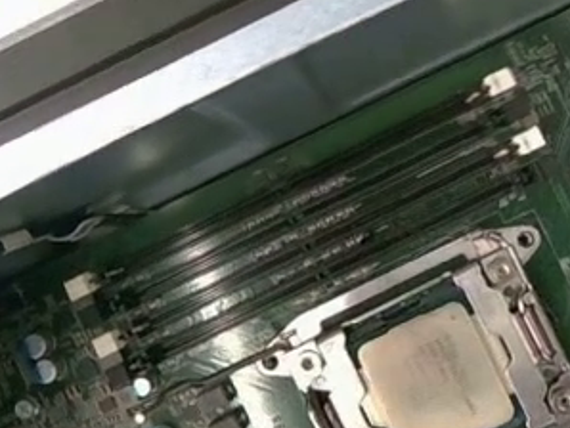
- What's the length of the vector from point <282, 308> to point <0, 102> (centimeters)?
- approximately 15.8 cm
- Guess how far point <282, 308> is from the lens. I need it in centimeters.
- approximately 25.6 cm
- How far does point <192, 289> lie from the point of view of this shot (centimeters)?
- approximately 25.9 cm
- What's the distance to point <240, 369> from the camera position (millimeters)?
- approximately 258 mm
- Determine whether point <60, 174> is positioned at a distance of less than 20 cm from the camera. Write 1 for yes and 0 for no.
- 1
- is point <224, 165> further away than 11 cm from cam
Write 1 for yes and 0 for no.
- 1
